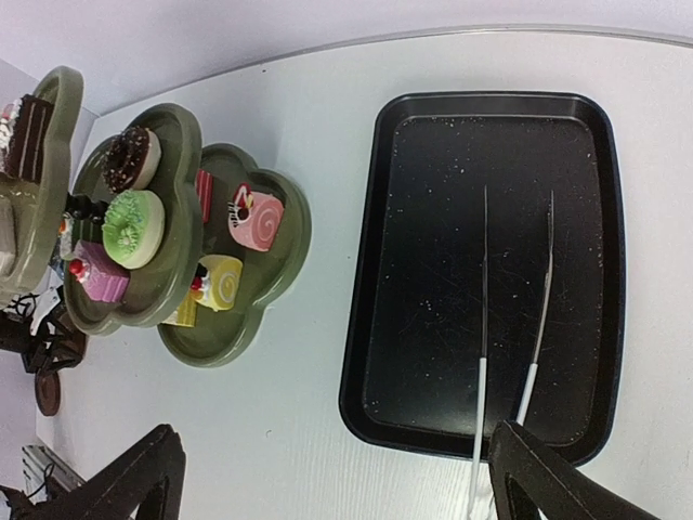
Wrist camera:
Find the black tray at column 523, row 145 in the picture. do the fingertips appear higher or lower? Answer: Lower.
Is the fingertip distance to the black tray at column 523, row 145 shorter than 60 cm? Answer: Yes.
